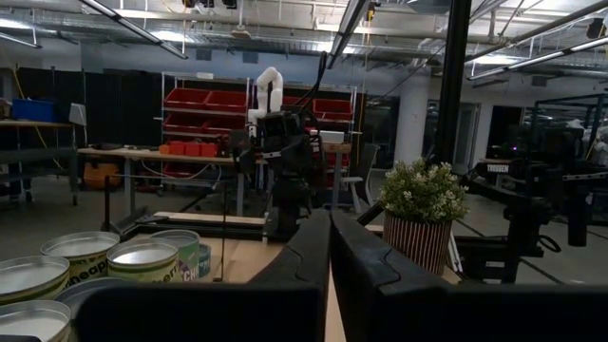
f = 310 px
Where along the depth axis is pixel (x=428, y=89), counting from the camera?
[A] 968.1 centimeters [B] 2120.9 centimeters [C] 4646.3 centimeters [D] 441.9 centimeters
D

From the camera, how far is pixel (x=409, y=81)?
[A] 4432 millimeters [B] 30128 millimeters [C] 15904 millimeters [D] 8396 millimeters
A

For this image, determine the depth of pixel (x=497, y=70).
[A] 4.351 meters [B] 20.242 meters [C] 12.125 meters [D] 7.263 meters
A

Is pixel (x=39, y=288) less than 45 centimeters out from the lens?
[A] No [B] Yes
B

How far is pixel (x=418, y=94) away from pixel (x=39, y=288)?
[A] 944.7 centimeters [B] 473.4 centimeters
B

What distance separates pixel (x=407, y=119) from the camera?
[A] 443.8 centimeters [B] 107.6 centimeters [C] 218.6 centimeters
A

